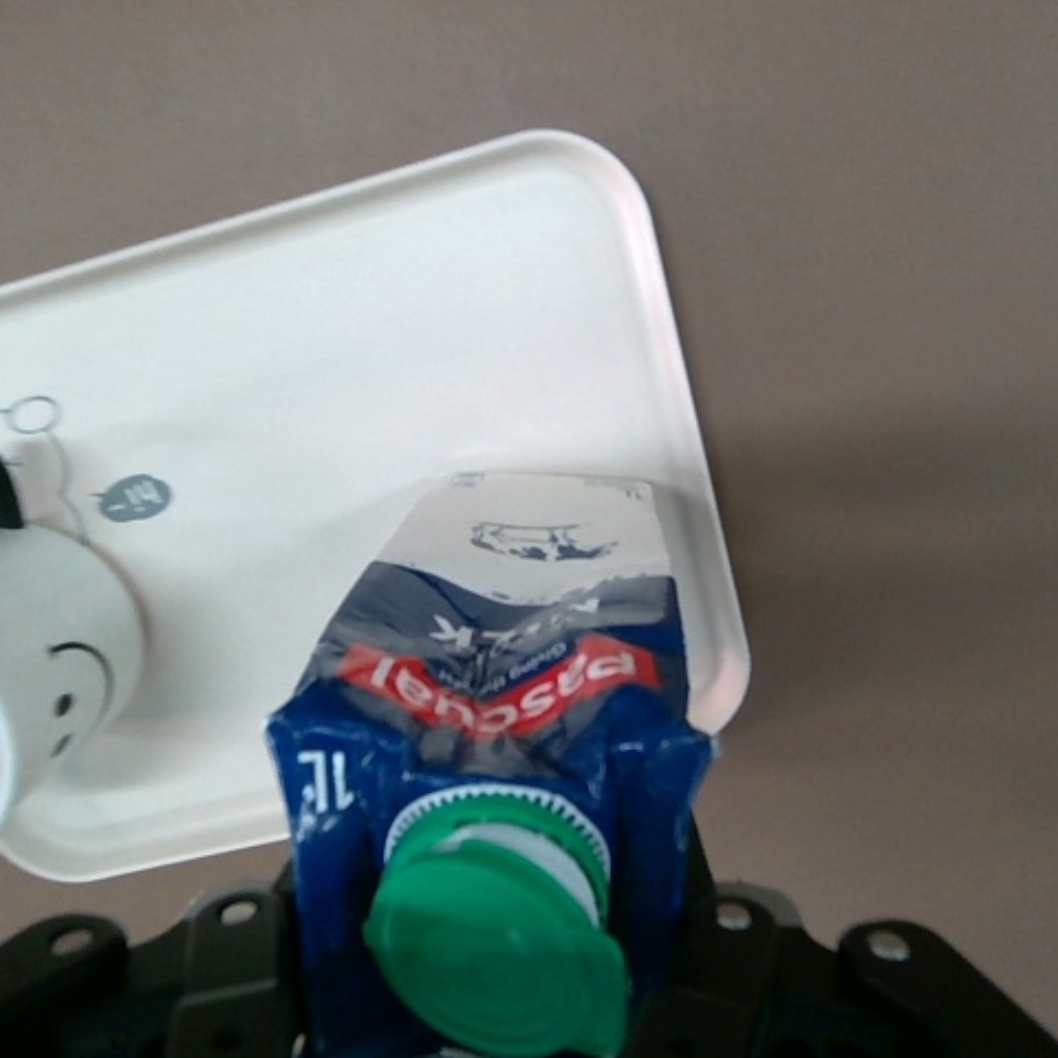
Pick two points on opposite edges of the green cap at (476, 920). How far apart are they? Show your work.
True size ≈ 2.9 cm
Edge pixels: (366, 924), (604, 917)
Size in the image = √((604 − 366)² + (924 − 917)²) = 238 px
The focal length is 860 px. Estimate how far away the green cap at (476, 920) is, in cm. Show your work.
Depth = focal length × true size / size in the image = 860 × 2.9 / 238 = 10.5 cm
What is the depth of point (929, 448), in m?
0.299
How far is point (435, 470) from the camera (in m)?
0.302
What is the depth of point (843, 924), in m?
0.348
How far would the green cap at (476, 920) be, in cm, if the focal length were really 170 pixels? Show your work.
Depth = focal length × true size / size in the image = 170 × 2.9 / 238 = 2.1 cm
